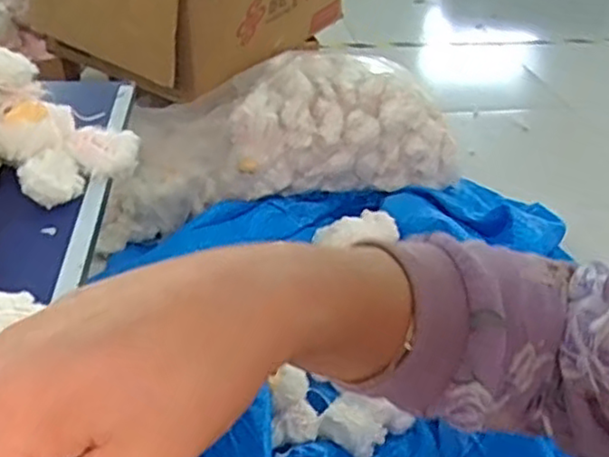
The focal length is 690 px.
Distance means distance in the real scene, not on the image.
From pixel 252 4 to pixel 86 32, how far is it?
1.165ft

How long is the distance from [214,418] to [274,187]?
1.350 m

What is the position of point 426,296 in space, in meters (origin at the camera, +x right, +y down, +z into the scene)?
(0.056, 0.031, 0.309)

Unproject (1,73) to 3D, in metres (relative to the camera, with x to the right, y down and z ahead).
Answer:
(-0.334, -0.171, 0.780)

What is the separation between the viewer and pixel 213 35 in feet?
4.814

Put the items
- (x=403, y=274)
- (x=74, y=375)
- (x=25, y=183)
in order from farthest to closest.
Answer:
(x=25, y=183) → (x=403, y=274) → (x=74, y=375)

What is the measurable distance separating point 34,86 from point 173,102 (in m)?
0.723

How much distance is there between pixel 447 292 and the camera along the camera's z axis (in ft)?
1.018

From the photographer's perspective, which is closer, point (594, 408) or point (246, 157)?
point (594, 408)

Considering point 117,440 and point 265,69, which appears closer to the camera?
point 117,440

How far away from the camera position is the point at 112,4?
4.542ft

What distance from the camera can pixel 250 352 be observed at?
0.755 feet

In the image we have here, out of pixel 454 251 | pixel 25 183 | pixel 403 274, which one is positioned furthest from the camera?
pixel 25 183

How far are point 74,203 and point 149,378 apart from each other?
534 mm

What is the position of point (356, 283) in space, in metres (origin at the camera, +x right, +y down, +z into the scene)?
(0.021, 0.022, 0.271)

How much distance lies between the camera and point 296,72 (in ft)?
4.986

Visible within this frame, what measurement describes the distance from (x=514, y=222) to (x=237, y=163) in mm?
605

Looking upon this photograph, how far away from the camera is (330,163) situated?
1.574 m

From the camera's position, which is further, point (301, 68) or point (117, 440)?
point (301, 68)

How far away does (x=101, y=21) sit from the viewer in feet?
4.691

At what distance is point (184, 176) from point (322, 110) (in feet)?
1.120

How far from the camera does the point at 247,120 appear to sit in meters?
1.449

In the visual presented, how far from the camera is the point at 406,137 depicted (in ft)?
5.263
